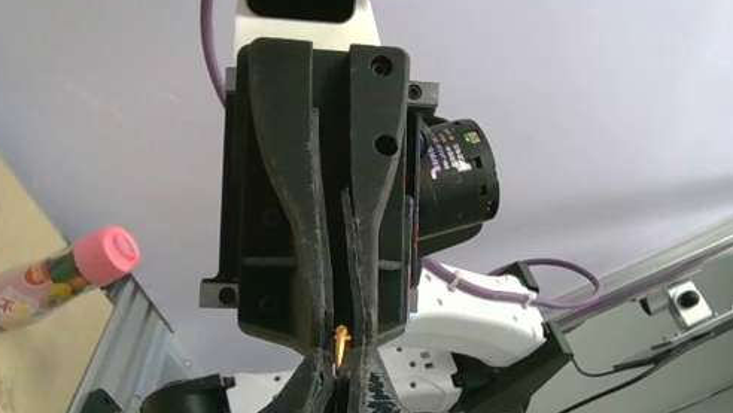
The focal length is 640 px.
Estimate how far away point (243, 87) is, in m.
0.222
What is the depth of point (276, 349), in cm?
85.2
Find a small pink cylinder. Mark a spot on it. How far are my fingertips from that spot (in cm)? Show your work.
Where the fingertips would meet: at (348, 362), depth: about 14.8 cm
Small pink cylinder: at (27, 291), depth: about 51.5 cm
Forward = object depth - fingertip depth = 51.5 - 14.8 = 36.7 cm
Right of the fingertips: about -27.9 cm
Down from the fingertips: about 0.6 cm
Distance = sqrt(forward^2 + right^2 + down^2) = sqrt(36.7^2 + (-27.9)^2 + 0.6^2) = 46.1 cm
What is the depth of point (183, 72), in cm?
67.6
